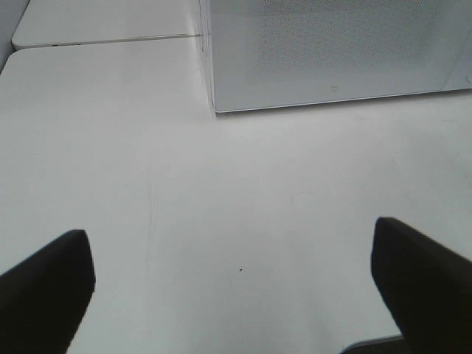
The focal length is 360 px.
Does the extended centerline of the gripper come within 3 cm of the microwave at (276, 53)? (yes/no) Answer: no
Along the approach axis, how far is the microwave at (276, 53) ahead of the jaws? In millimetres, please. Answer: 382
